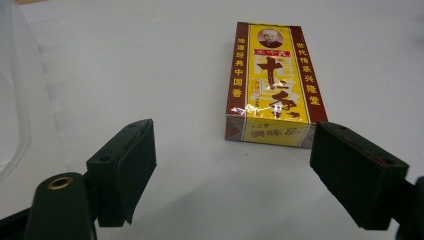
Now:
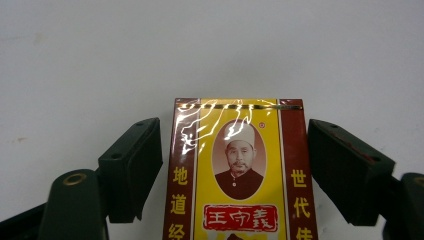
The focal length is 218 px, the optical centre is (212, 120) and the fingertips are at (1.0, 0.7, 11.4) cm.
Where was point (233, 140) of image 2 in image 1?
[266, 33]
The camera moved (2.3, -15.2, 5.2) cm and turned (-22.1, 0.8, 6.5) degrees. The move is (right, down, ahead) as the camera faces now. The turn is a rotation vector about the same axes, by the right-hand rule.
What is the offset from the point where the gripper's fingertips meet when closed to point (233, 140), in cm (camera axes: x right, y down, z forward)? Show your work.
Same point in image 1: (266, 33)
Lens distortion: small
With the camera's turn undone = (266, 33) rotated by (22.1, -0.8, -6.5) degrees = (259, -97)
Parallax in y = -97 - 140 = -237 px
Pixels from centre = -97 - 120 = -217 px
Depth = (focal length × move down - pixels from centre × move ahead) / parallax = (218 × (-15.2) - (-217) × 5.2) / (-237) = (-3313.6 - (-1128.4)) / (-237) = -2185.2 / (-237) = 9.2 cm
Right of the camera = (x - centre x) × depth / focal length = (233 - 212) × 9.2 / 218 = 0.9 cm
Down from the camera = (y - centre y) × depth / focal length = (140 - 120) × 9.2 / 218 = 0.8 cm
From the fingertips = (right, down, depth) - fingertips = (0.9, 0.8, 9.2) - (1.0, 0.7, 11.4) = (-0.1, 0.1, -2.2) cm
Between the fingers? yes
